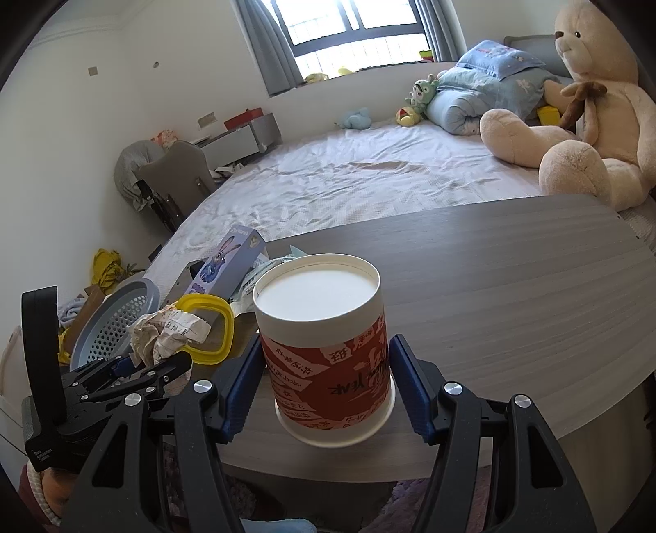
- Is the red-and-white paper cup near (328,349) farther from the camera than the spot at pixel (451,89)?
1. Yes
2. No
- 2. No
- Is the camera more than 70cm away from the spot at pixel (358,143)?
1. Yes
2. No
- 1. Yes
